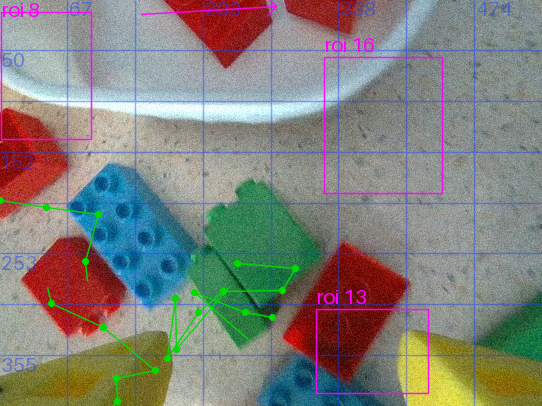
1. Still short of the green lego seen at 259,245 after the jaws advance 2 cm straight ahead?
Yes
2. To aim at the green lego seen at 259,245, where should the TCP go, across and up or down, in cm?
left by 0.9, up by 0.1
